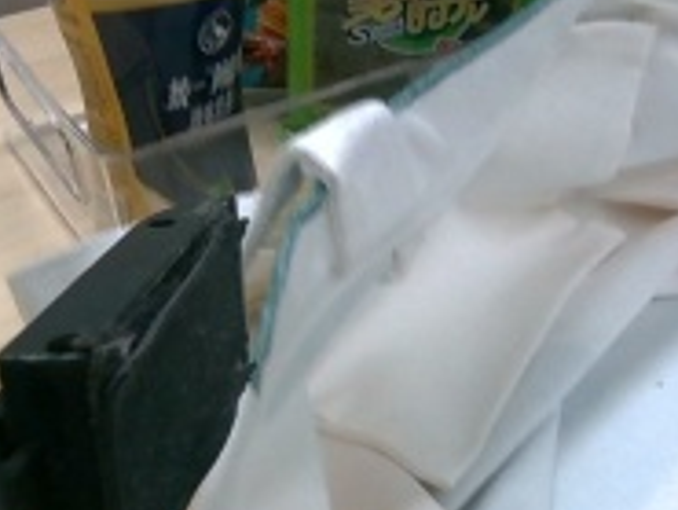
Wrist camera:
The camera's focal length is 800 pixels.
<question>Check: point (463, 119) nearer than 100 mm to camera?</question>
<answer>no</answer>
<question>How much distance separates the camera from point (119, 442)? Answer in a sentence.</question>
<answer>As far as I can tell, point (119, 442) is 72 mm from the camera.</answer>
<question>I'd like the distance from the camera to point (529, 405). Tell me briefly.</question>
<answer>The distance from the camera to point (529, 405) is 248 mm.</answer>
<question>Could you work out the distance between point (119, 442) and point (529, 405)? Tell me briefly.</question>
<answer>Between point (119, 442) and point (529, 405), the distance is 195 mm.</answer>
